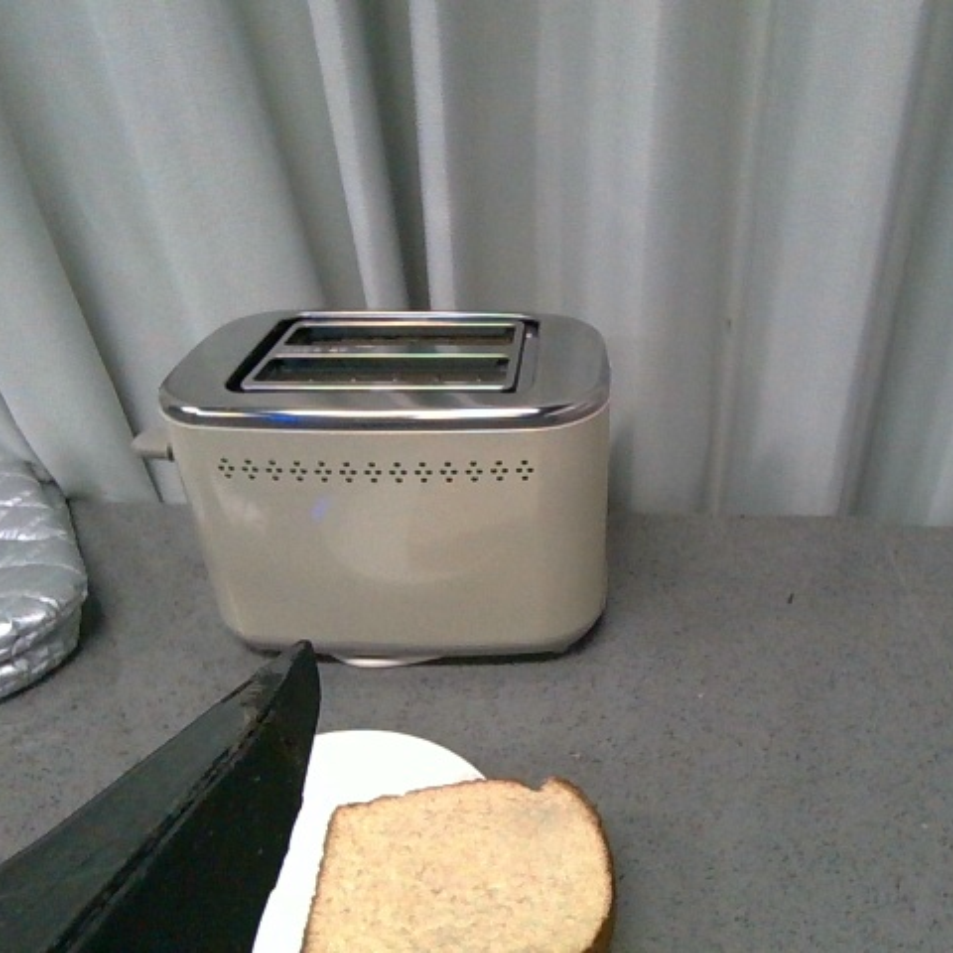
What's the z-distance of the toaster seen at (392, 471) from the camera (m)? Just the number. 0.420
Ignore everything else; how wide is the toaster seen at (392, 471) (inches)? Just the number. 9.2
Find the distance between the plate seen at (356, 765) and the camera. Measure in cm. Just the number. 42.2
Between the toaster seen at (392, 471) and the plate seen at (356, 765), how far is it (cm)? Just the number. 15.9
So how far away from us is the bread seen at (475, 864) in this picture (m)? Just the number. 0.352
